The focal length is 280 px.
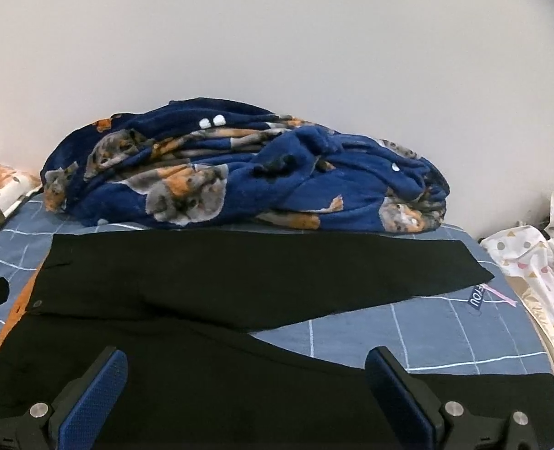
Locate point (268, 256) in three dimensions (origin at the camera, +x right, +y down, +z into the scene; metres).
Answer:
(-0.013, 0.046, 0.415)

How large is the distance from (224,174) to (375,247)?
0.284 meters

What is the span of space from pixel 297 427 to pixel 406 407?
0.613 ft

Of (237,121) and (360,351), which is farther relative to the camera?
(237,121)

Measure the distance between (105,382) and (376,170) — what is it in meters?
0.538

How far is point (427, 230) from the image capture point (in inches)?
22.28

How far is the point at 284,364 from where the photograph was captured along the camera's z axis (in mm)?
262

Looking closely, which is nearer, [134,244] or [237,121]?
[134,244]

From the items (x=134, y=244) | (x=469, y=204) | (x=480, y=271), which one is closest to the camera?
(x=134, y=244)

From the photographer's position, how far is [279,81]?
1.769 ft

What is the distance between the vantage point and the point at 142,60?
1.600 ft

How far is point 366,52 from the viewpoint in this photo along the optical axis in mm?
507

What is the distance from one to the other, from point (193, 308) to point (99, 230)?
0.876 ft

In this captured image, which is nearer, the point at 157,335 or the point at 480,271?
the point at 157,335

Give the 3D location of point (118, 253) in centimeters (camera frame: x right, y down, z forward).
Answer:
(-23.2, 3.7, 36.8)

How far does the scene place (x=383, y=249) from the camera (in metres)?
0.474

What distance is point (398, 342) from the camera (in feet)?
1.028

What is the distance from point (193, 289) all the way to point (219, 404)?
14.9 centimetres

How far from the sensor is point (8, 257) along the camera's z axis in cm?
34.2

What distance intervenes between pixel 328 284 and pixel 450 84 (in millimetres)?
583

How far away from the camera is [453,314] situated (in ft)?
1.190

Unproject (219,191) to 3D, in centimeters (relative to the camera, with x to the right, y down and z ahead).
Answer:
(-9.1, -5.6, 44.8)

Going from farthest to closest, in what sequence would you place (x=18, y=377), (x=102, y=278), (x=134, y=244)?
(x=134, y=244) → (x=102, y=278) → (x=18, y=377)
